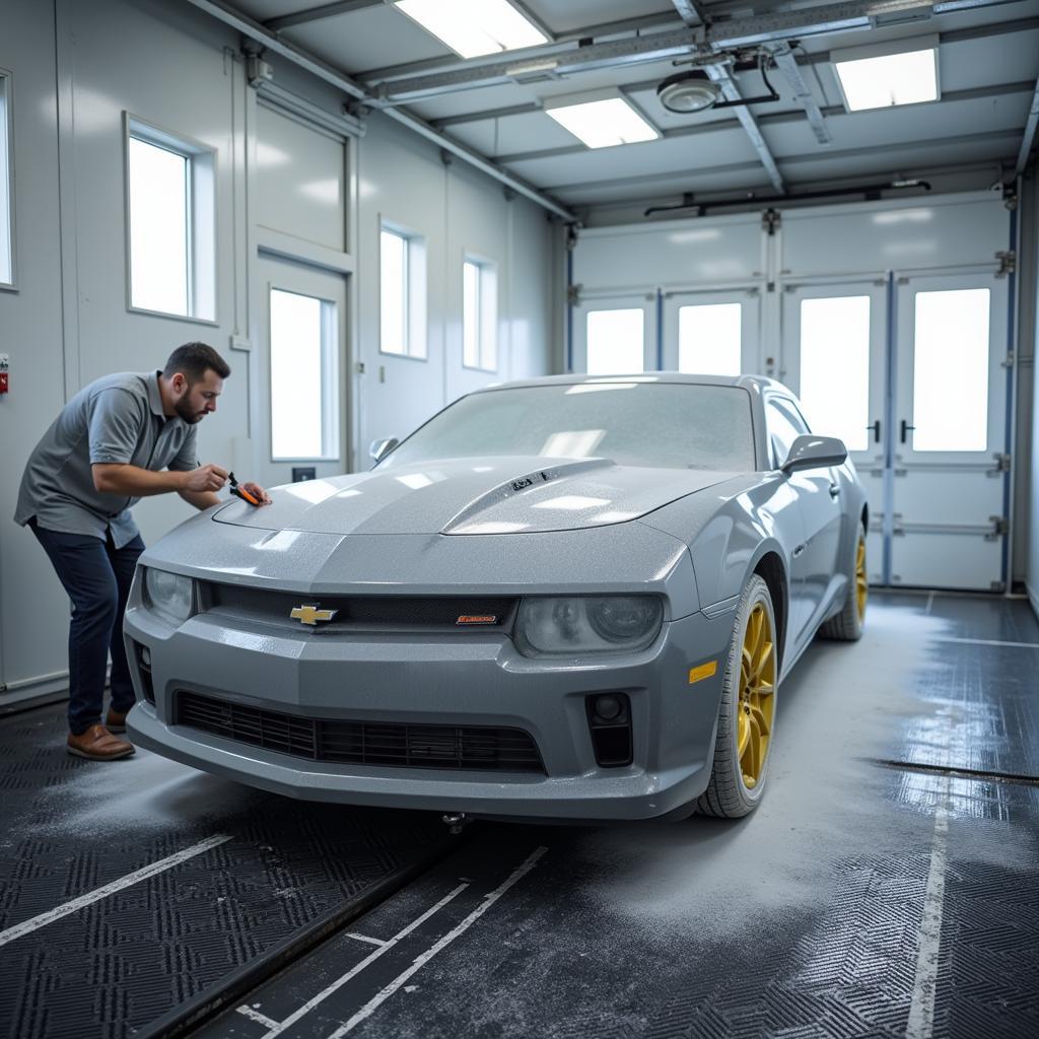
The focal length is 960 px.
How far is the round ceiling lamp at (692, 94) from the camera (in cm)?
578.9
